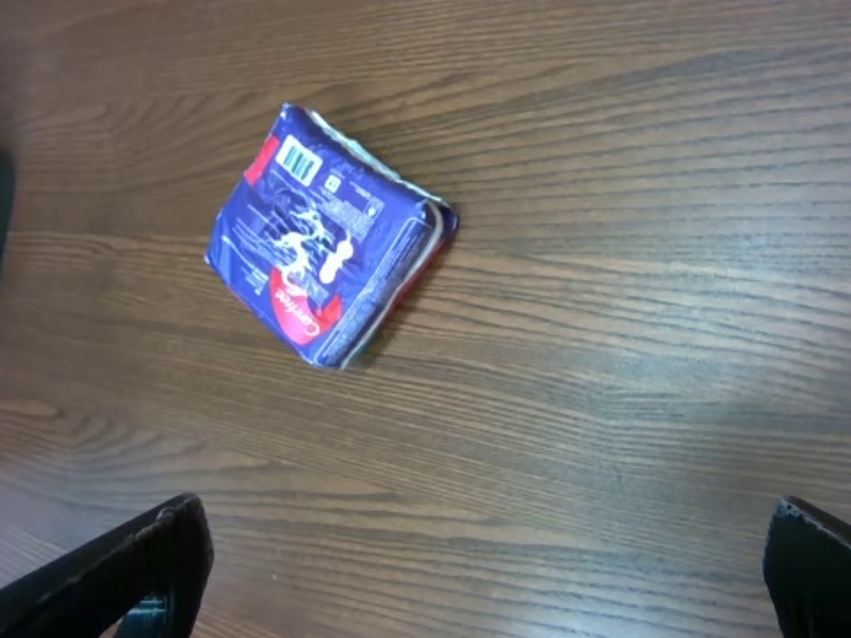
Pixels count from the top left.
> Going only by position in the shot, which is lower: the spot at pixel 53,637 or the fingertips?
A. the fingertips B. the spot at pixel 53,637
B.
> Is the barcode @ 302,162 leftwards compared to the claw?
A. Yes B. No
A.
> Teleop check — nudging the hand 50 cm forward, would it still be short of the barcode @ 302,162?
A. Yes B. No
B.
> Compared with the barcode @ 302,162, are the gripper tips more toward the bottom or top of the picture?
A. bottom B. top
A.
